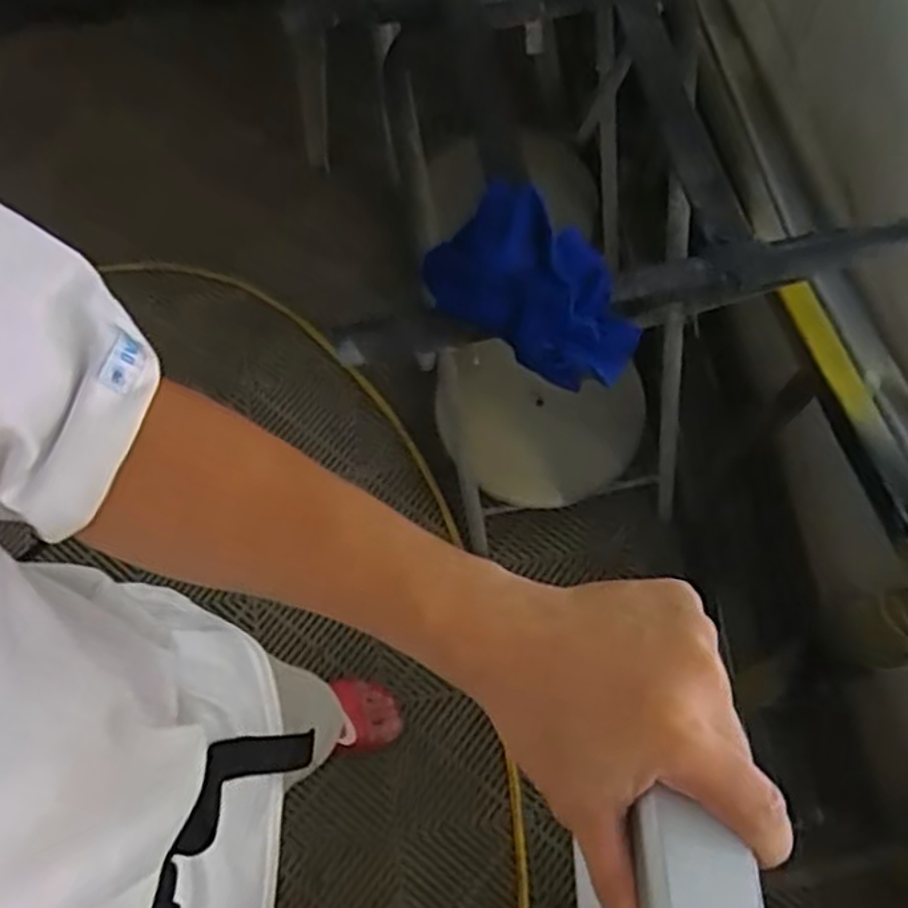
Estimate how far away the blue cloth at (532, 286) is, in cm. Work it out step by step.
Endpoints: (460, 227), (624, 371)
Actual span: about 17.4 cm
Span in the image = sqrt((624 - 460)^2 + (371 - 227)^2) = 218 px
Focal length: about 850 px
Depth = focal length * actual span / span in the image = 850 * 17.4 / 218 = 67.8 cm
